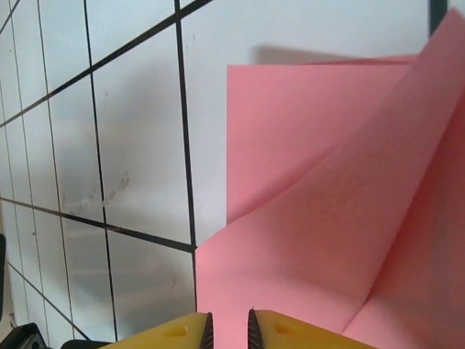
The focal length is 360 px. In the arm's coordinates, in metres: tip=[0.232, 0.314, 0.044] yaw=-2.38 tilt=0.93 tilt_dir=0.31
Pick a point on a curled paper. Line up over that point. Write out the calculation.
Curled paper: at (362, 247)
Spot straight below the gripper: (312, 296)
Gap right in the image ~ 0.017 m
Gap up in the image ~ 0.019 m
Image right, in the arm's axes = (cos(yaw), sin(yaw)) = (cos(-2.38), sin(-2.38)) = (-0.724, -0.690)
Image up, in the arm's axes = (-sin(yaw), cos(yaw)) = (0.690, -0.724)
Move = gap right * image right + gap up * image up = 0.017 * (-0.724, -0.690) + 0.019 * (0.690, -0.724) = (0.001, -0.025) m
Target = tip + move = (0.232, 0.314) + (0.001, -0.025) = (0.233, 0.289) m
Distance to move = sqrt(0.001**2 + (-0.025)**2) = 0.025 m
Lined up to begin with (within 0.02 m)? 0.025 >= 0.02, so no
